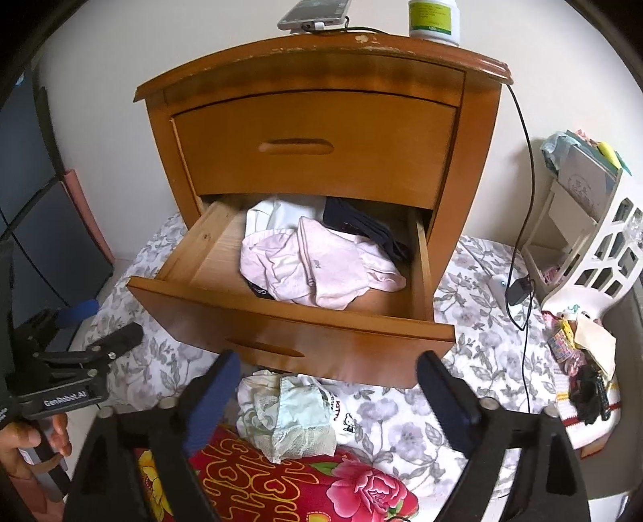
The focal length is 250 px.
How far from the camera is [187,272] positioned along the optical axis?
0.35 meters

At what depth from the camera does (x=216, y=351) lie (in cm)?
32.9

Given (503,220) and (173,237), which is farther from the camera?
(173,237)

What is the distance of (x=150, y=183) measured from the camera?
0.80 metres

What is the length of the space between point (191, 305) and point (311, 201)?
261 millimetres

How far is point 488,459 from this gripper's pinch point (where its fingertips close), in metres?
0.10

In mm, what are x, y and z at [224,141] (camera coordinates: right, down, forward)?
(-140, -196, 280)

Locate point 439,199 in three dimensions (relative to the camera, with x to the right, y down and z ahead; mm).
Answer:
(149, -109, 289)

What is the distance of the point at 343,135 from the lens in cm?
25.7

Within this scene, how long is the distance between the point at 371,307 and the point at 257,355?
0.534 ft

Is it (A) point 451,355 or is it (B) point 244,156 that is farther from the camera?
(A) point 451,355

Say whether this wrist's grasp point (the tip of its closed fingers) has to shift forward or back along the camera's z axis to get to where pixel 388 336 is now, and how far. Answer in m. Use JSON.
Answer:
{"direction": "forward", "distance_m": 0.071}

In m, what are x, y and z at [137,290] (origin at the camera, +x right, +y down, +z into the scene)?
(-0.237, 0.010, 0.244)

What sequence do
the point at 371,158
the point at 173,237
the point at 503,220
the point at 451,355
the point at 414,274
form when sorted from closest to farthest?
the point at 371,158, the point at 414,274, the point at 451,355, the point at 503,220, the point at 173,237

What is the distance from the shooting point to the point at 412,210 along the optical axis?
0.39 meters

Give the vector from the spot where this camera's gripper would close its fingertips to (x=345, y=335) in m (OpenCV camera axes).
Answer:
(0.015, 0.010, 0.082)

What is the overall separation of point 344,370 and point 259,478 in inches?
6.45

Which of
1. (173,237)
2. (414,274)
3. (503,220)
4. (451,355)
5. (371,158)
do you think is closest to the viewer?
(371,158)

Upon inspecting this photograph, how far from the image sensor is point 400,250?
1.092ft

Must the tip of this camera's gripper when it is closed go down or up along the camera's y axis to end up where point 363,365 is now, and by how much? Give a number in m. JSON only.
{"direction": "down", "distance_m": 0.053}

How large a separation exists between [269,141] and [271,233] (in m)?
0.14

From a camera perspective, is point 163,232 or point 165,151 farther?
point 163,232

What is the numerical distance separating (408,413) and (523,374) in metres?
0.30

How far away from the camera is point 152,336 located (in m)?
0.48

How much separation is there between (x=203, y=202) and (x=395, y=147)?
1.075 ft

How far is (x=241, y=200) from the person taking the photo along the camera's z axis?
48.2cm

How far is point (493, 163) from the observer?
0.51 metres
